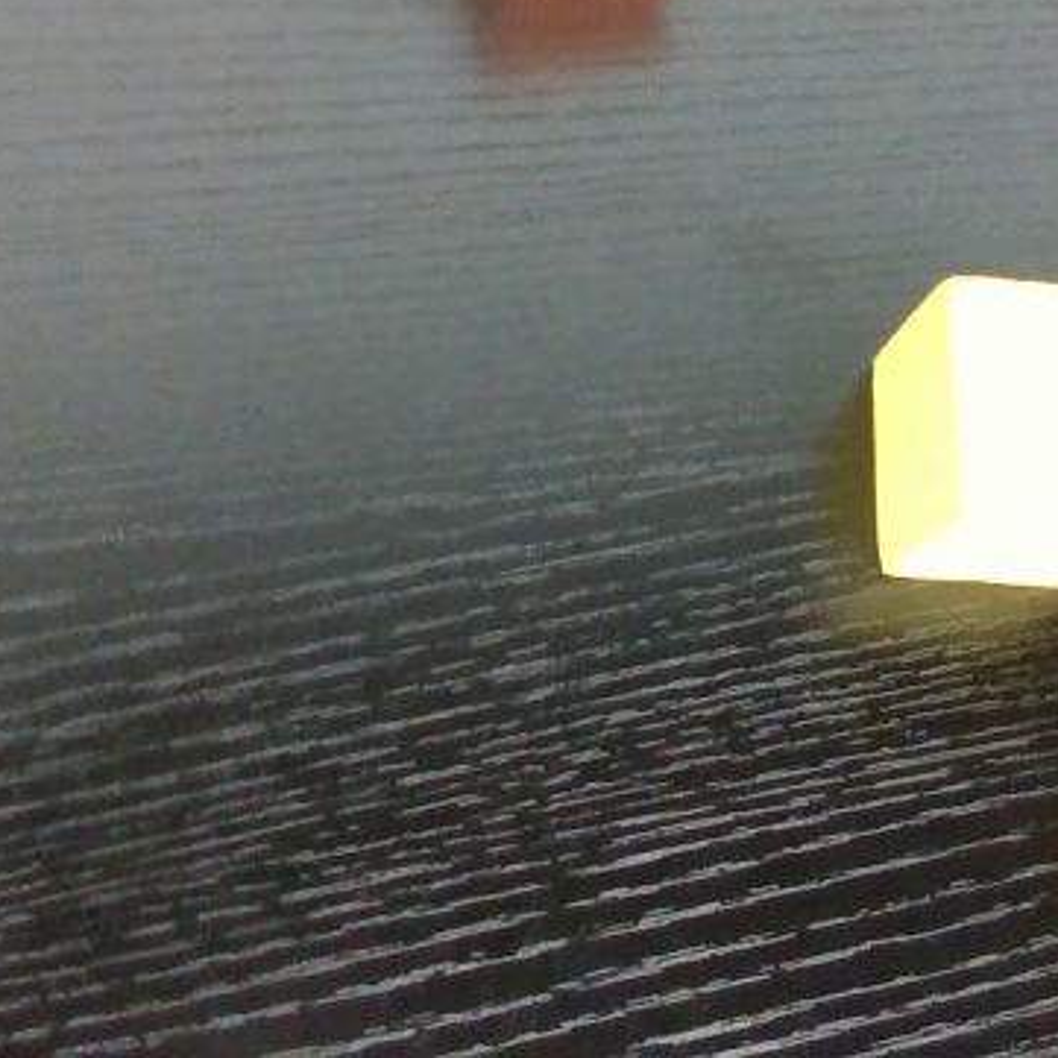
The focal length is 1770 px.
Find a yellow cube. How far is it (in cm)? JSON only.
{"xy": [1033, 411], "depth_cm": 25.4}
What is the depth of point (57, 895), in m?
0.23
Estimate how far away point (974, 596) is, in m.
0.28
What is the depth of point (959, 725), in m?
0.27
